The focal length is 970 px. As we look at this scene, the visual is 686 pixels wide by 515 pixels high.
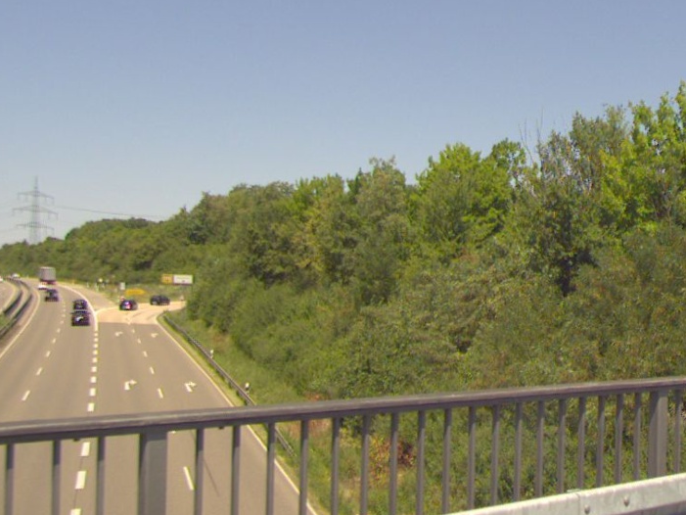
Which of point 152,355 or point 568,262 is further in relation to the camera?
point 152,355

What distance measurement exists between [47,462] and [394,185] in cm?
3812

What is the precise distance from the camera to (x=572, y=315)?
33429mm

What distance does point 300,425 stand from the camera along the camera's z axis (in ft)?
172

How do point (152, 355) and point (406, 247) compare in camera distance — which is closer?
point (406, 247)

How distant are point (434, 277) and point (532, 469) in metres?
24.5

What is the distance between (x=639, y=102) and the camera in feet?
149

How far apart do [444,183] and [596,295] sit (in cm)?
2932

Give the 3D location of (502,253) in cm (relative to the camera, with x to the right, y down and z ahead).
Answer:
(772, -21, 4648)

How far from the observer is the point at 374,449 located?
38.1 m

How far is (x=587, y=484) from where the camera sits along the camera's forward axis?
27955 mm

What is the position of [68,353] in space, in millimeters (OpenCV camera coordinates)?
(-21368, 7433, 81886)

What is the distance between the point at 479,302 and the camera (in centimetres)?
4523

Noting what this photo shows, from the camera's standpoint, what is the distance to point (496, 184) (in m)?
71.1

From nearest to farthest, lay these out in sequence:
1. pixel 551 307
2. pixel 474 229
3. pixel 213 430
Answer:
pixel 551 307 < pixel 213 430 < pixel 474 229

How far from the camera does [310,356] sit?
60.2 metres

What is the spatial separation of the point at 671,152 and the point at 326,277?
42280mm

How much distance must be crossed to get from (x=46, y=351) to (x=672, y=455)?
6763 cm

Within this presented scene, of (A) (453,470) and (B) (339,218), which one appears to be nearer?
(A) (453,470)

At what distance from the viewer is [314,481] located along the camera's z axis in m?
36.7

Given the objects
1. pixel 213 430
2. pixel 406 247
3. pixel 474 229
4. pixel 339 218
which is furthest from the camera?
pixel 339 218

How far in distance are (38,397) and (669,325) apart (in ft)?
132

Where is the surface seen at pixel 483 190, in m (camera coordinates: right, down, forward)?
(10.65, -4.87, 72.41)
